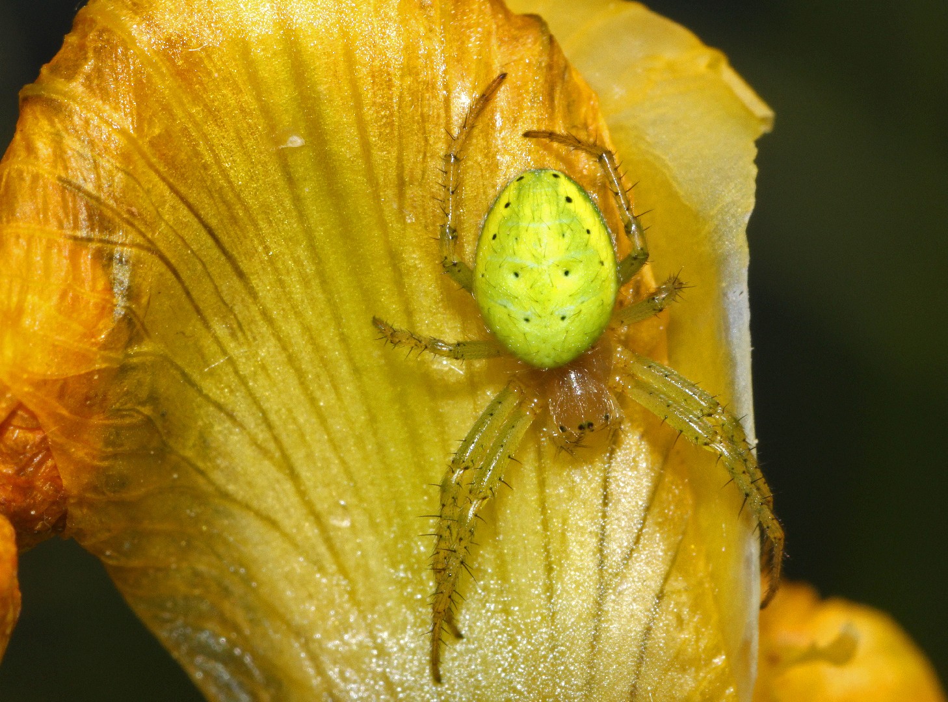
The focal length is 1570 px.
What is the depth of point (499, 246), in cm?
3.8
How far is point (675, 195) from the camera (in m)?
0.038
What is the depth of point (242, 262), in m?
0.036
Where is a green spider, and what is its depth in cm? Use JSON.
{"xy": [562, 349], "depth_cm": 4.0}
